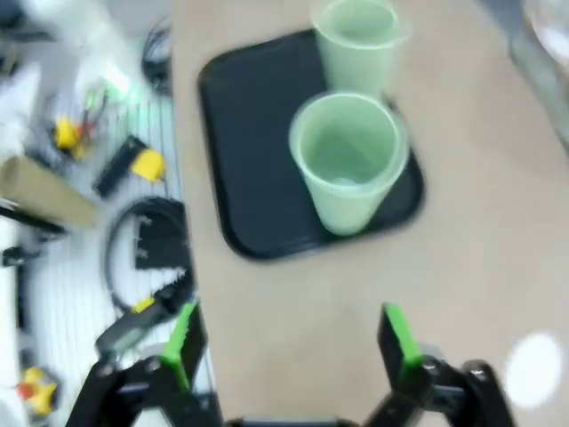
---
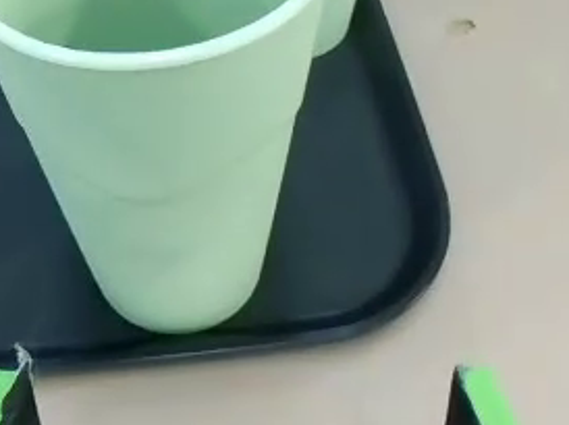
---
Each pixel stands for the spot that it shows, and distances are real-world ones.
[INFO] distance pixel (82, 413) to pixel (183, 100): 15.7 cm
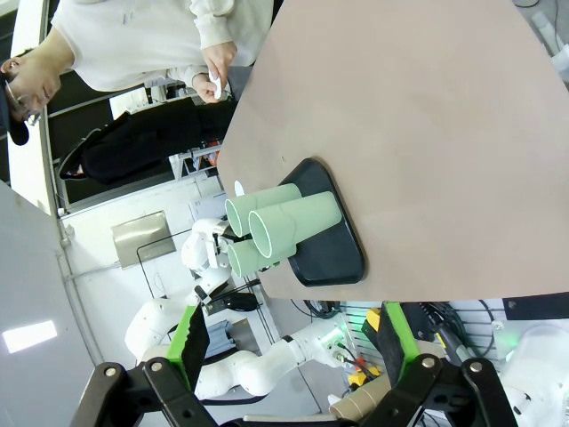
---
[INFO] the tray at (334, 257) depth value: 67.6 cm
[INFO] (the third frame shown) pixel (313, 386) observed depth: 402.0 cm
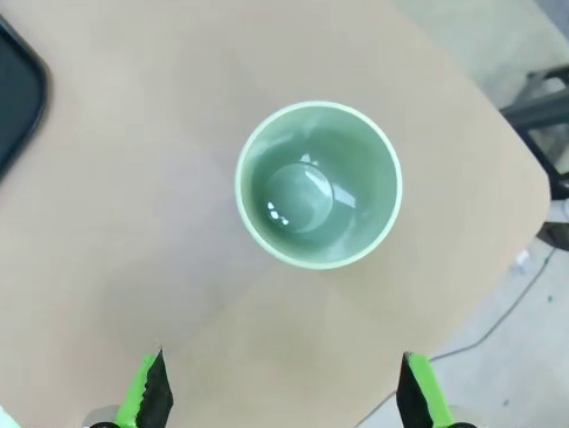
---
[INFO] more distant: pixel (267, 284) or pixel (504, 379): Pixel (504, 379)
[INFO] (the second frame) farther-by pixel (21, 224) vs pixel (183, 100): 14.8 cm
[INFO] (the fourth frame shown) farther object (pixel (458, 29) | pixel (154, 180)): Pixel (458, 29)
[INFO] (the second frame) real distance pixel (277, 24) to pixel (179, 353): 15.5 cm
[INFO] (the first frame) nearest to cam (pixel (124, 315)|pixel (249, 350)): Pixel (249, 350)
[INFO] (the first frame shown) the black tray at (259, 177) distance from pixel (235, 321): 18.3 cm
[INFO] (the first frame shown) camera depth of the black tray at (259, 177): 41.6 cm
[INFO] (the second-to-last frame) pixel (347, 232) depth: 58.6 cm
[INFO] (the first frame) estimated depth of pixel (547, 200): 35.5 cm
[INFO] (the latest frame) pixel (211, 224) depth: 37.3 cm
